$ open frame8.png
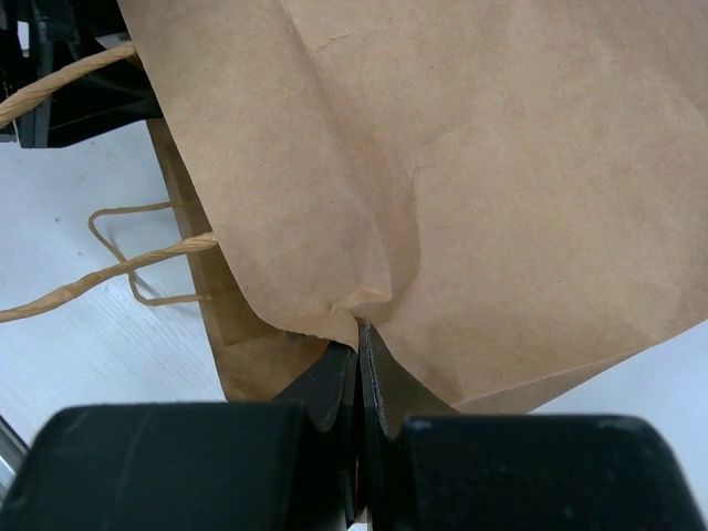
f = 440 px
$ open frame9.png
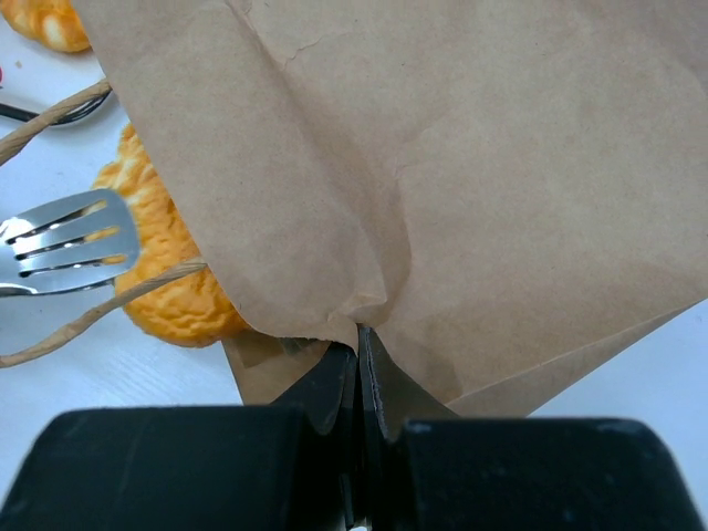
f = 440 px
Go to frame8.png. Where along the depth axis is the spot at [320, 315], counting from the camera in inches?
Roughly 5.3 inches
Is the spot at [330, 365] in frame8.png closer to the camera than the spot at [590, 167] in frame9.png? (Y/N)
Y
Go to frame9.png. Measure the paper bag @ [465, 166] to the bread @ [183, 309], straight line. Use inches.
Roughly 5.6 inches
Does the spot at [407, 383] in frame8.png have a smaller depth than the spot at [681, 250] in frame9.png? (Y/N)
Y
